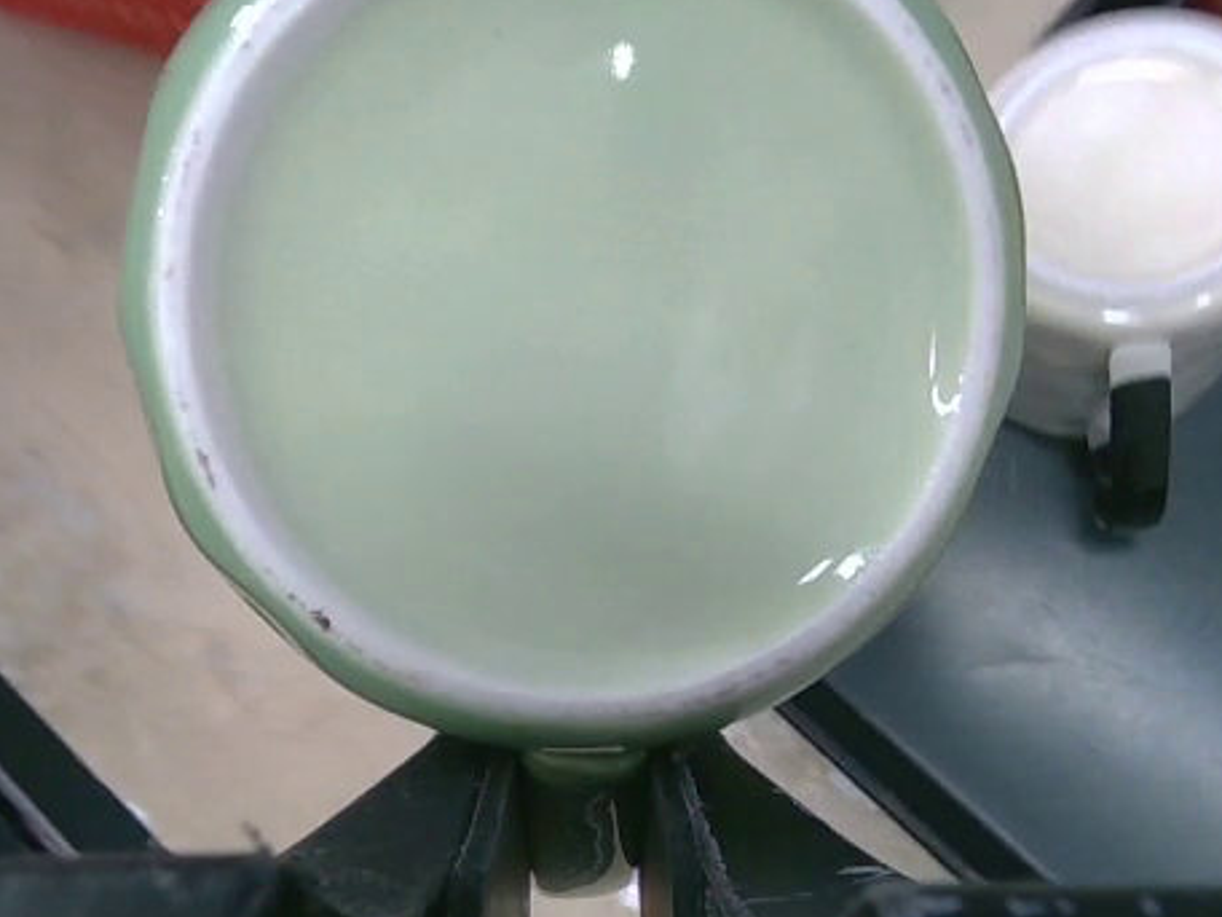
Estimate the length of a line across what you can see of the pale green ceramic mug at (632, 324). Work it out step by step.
Physical size ≈ 7.8 cm
Edges: (124, 324), (1019, 324)
Size in pixels = 1019 - 124 = 895 px
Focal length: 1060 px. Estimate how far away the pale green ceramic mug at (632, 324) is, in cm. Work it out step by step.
Distance = focal length × physical size / size in pixels = 1060 × 7.8 / 895 = 9.2 cm
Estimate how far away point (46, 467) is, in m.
0.450
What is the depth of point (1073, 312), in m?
0.246
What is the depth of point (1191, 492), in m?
0.309
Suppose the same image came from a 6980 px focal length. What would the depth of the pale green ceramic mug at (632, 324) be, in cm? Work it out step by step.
Distance = focal length × physical size / size in pixels = 6980 × 7.8 / 895 = 60.8 cm
